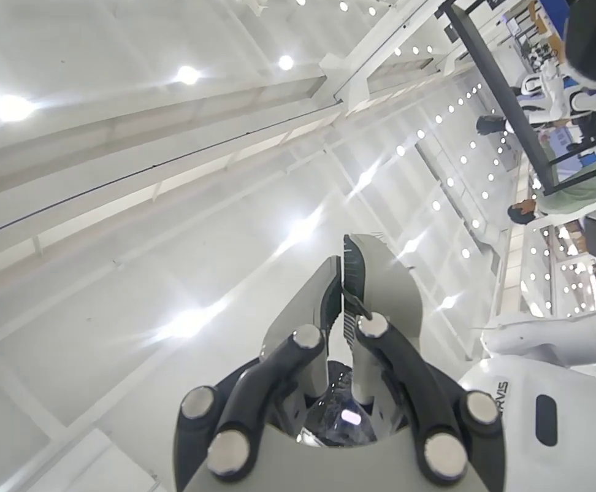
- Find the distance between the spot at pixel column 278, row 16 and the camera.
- 4.84 m
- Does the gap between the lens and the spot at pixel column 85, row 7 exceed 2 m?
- yep
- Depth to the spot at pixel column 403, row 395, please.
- 0.07 m
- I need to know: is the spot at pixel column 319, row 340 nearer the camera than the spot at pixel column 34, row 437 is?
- yep
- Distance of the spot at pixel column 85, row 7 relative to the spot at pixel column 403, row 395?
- 5.22 m
